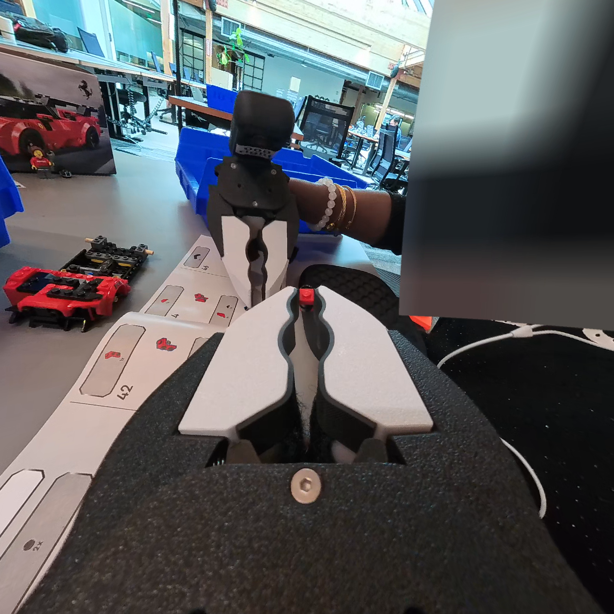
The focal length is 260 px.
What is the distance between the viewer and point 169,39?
191.07 inches

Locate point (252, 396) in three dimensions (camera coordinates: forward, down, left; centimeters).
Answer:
(7.2, 2.5, 1.5)

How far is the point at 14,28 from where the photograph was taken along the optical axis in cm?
197.7

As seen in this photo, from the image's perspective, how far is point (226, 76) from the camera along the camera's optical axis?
4.057 m

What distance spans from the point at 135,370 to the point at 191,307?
0.279 ft

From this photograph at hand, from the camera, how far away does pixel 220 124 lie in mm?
1528

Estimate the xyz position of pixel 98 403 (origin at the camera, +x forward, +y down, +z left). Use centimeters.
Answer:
(15.9, 5.9, 12.9)

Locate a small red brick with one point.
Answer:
[305,295]

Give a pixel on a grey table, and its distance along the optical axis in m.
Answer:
(133, 212), 0.380 m

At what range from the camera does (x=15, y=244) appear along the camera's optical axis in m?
0.262

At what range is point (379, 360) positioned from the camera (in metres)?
0.083

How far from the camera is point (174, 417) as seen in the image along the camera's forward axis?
2.63 inches

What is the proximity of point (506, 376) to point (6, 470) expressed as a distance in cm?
32.3

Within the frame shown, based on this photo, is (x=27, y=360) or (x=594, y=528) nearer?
(x=594, y=528)

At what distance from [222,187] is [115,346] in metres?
0.169

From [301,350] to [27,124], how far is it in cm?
52.1

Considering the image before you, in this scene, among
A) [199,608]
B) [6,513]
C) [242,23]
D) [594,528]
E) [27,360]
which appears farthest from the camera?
[242,23]

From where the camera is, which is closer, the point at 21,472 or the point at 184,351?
the point at 21,472

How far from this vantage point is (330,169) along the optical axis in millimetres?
543
